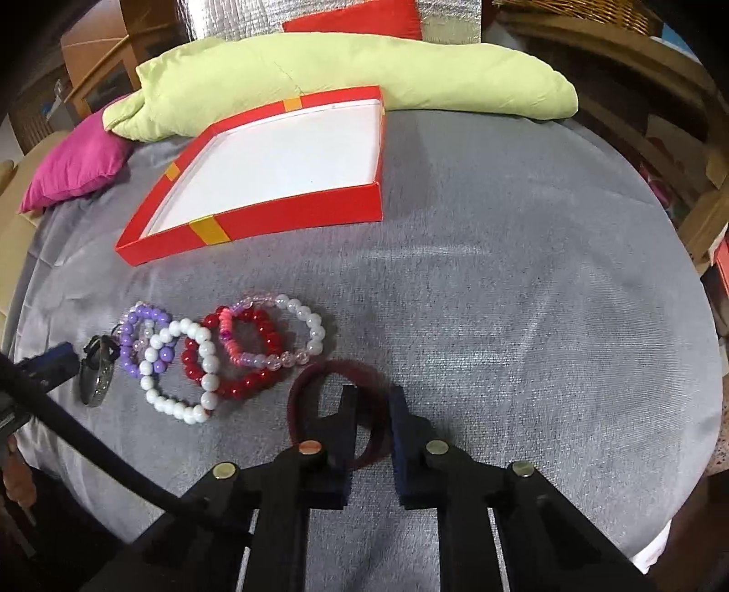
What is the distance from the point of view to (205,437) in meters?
0.12

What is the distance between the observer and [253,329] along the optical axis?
0.497 ft

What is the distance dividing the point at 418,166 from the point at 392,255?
0.373ft

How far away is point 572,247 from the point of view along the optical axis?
161 millimetres

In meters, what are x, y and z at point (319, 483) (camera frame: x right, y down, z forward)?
(-0.014, 0.046, 0.069)

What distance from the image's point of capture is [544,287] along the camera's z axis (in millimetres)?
146

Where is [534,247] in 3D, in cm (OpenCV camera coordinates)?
(11.4, -5.1, 16.4)

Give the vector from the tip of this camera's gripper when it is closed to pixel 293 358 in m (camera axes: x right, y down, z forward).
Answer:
(-0.038, -0.018, 0.005)

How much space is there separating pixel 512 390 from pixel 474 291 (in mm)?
59

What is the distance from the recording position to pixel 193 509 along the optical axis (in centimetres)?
4.7

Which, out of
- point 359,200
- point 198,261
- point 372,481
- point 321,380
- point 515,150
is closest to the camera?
point 372,481

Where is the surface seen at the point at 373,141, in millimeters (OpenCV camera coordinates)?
(4, -176, 235)

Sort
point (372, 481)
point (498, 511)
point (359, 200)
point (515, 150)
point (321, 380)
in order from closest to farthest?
point (498, 511) < point (372, 481) < point (321, 380) < point (359, 200) < point (515, 150)

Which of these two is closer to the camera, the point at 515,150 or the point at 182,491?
the point at 182,491

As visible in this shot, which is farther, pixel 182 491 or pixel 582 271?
pixel 582 271

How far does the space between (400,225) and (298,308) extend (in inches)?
3.45

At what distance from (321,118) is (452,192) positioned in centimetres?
22.1

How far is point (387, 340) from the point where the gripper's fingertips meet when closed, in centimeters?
3.0

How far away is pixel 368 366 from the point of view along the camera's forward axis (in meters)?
0.14

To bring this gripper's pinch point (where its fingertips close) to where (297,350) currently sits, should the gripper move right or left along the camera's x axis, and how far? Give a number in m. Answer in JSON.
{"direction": "left", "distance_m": 0.037}

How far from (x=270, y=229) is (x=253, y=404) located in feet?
0.40

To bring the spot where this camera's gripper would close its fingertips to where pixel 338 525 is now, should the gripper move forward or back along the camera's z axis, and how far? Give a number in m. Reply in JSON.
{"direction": "back", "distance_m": 0.024}

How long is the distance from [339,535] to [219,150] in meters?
0.43

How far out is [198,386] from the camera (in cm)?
13.8

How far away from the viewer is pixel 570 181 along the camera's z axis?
0.21 metres

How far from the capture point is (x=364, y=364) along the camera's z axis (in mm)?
135
